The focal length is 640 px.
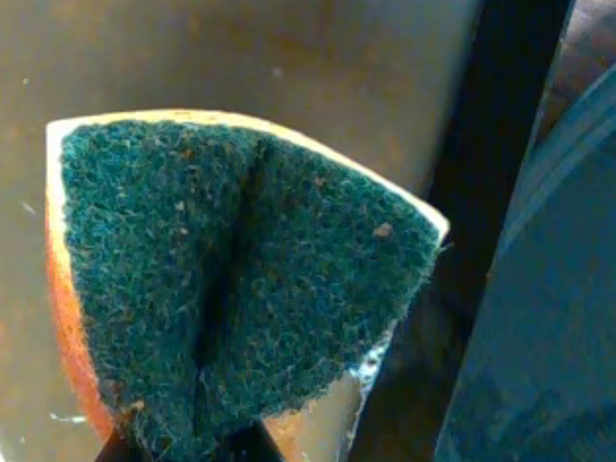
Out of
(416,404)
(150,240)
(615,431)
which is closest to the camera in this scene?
(150,240)

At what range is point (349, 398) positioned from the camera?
174 mm

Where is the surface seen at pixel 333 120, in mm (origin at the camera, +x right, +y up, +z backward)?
(6, 30, -176)

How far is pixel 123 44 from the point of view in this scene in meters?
0.162

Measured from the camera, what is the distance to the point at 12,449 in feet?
0.527

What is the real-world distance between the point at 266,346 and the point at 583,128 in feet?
0.436

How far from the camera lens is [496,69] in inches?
6.71

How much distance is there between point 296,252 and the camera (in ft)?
0.288

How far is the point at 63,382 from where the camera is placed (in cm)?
16.3

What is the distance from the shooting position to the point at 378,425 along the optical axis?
0.168 m

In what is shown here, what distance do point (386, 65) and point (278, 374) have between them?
0.117 meters

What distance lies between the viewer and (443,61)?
182mm

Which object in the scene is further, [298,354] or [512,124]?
[512,124]

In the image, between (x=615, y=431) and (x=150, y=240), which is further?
(x=615, y=431)

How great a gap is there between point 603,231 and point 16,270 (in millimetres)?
161

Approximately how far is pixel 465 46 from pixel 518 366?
0.089 meters

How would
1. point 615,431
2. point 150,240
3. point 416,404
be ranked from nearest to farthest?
point 150,240 < point 416,404 < point 615,431

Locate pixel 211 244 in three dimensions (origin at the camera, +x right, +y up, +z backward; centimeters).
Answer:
(-1.3, -0.2, -8.6)

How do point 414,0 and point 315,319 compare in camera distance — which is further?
point 414,0

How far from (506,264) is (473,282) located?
0.039 meters

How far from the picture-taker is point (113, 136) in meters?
0.081

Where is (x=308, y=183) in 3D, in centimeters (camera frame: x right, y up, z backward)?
(0.0, 0.6, -8.9)

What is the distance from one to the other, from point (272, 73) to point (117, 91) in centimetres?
4.2
